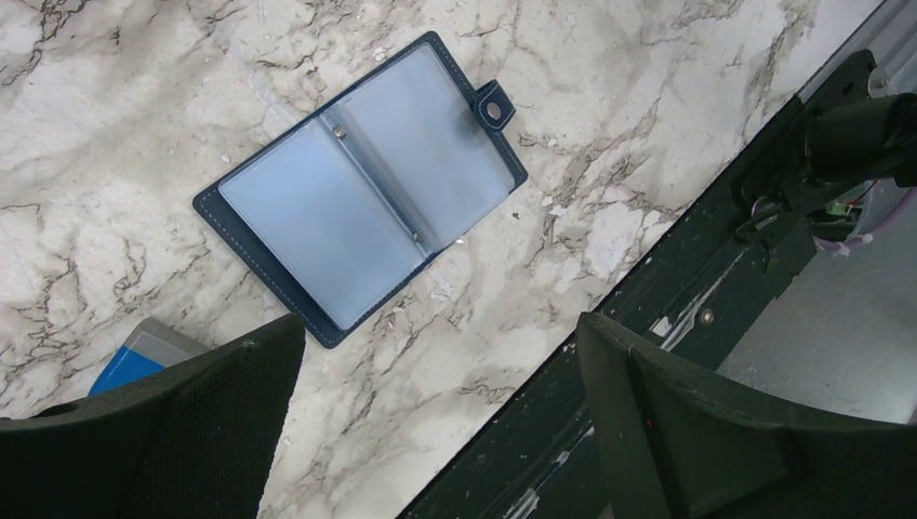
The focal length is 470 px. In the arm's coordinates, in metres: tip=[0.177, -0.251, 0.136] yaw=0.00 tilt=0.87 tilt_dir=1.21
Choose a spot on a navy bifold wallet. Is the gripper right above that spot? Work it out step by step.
Navy bifold wallet: pixel (348, 202)
Going straight down, the gripper lands at: (365, 283)
Offset right in the image ≈ -0.009 m
Offset up in the image ≈ 0.043 m
Image right, in the arm's axes = (cos(yaw), sin(yaw)) = (cos(0.00), sin(0.00)) = (1.000, 0.000)
Image up, in the arm's axes = (-sin(yaw), cos(yaw)) = (0.000, 1.000)
Move = offset right × image right + offset up × image up = -0.009 × (1.000, 0.000) + 0.043 × (0.000, 1.000) = (-0.009, 0.043) m
New position = tip + move = (0.177, -0.251) + (-0.009, 0.043) = (0.168, -0.208) m
Distance to move = √((-0.009)² + 0.043²) = 0.044 m
Lined up (within 0.02 m)? 0.044 ≥ 0.02, so no
